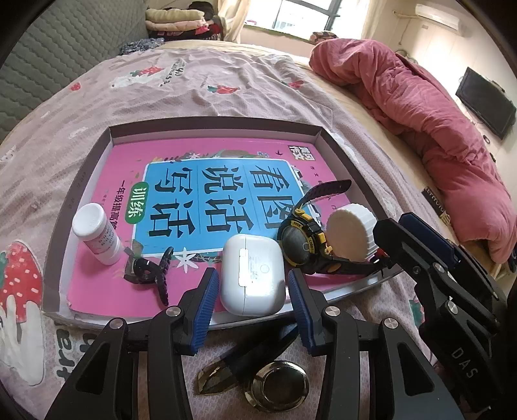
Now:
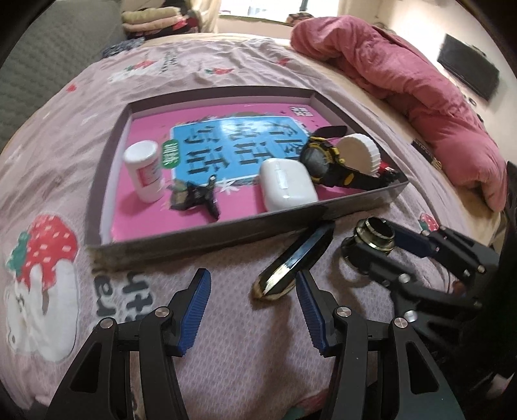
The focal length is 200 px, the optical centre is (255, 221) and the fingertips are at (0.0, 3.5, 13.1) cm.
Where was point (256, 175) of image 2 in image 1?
[221, 250]
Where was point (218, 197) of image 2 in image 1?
[173, 275]
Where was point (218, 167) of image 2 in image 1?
[182, 232]
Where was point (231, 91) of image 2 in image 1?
[224, 122]
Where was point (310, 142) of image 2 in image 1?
[292, 219]
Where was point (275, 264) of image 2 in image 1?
[218, 366]
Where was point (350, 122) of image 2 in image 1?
[355, 175]
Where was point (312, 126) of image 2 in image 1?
[310, 176]
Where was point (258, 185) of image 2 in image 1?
[220, 268]
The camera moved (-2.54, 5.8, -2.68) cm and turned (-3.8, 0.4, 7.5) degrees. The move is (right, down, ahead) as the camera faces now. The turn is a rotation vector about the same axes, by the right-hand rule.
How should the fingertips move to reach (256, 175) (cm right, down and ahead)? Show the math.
Same point in image 1: (221, 250)
Lens distortion: small
Corrected for the turn = (221, 250) rotated by (3.8, -0.4, -7.5) degrees = (223, 241)
Shift in y = 241 - 175 = 66 px
Pixels from centre = 241 - 221 = 20 px
Depth = (focal length × move down - pixels from centre × move ahead) / shift = (200 × 5.8 - 20 × (-2.68)) / 66 = (1160 - (-53.6)) / 66 = 1213.6 / 66 = 18.4 cm
Right of the camera = (x - centre x) × depth / focal length = (256 - 255) × 18.4 / 200 = 0.1 cm
Down from the camera = (y - centre y) × depth / focal length = (175 - 221) × 18.4 / 200 = -4.2 cm
Offset = (right, down, depth) - fingertips = (0.1, -4.2, 18.4) - (0.0, 3.5, 13.1) = (0.1, -7.7, 5.3) cm
Between the fingers? no
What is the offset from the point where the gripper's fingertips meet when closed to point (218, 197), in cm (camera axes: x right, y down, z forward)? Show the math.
Same point in image 1: (173, 275)
Lens distortion: small
Corrected for the turn = (173, 275) rotated by (3.8, -0.4, -7.5) degrees = (180, 271)
Shift in y = 271 - 197 = 74 px
Pixels from centre = 271 - 221 = 50 px
Depth = (focal length × move down - pixels from centre × move ahead) / shift = (200 × 5.8 - 50 × (-2.68)) / 74 = (1160 - (-134)) / 74 = 1294 / 74 = 17.5 cm
Right of the camera = (x - centre x) × depth / focal length = (218 - 255) × 17.5 / 200 = -3.2 cm
Down from the camera = (y - centre y) × depth / focal length = (197 - 221) × 17.5 / 200 = -2.1 cm
Offset = (right, down, depth) - fingertips = (-3.2, -2.1, 17.5) - (0.0, 3.5, 13.1) = (-3.2, -5.6, 4.4) cm
Between the fingers? no
